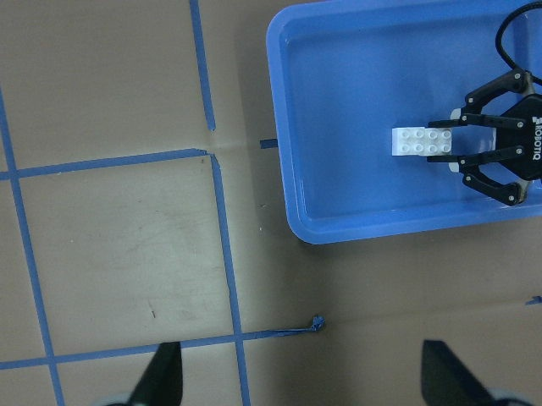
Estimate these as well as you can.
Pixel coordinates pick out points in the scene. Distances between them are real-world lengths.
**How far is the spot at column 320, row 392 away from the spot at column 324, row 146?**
Somewhere around 32 cm.

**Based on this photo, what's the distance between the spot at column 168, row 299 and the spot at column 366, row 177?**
I'd say 29 cm.

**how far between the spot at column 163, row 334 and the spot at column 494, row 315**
roughly 43 cm

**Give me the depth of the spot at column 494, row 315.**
That's 51 cm.

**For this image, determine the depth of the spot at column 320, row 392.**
Roughly 52 cm.

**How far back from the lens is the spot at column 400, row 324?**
51 cm from the camera.

